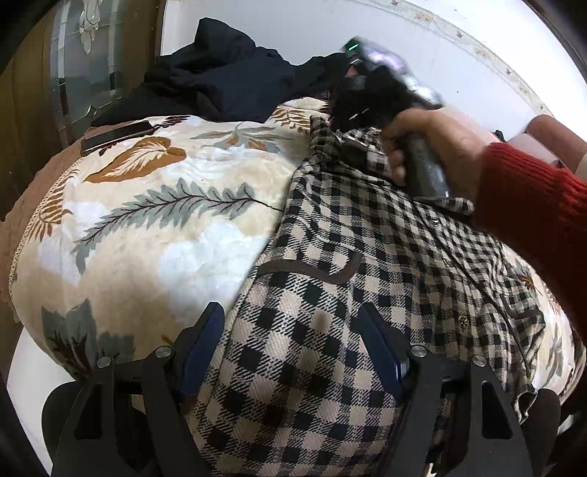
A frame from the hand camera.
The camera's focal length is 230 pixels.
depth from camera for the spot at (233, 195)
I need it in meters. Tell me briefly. 0.245 meters or so.
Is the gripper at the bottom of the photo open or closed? Open
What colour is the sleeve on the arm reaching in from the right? Dark red
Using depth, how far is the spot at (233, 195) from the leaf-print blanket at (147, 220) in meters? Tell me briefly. My estimate is 0.101 meters.
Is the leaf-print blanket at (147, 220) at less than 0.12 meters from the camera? no
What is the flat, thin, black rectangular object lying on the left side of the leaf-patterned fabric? It looks like a smartphone.
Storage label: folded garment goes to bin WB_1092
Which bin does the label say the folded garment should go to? WB_1092
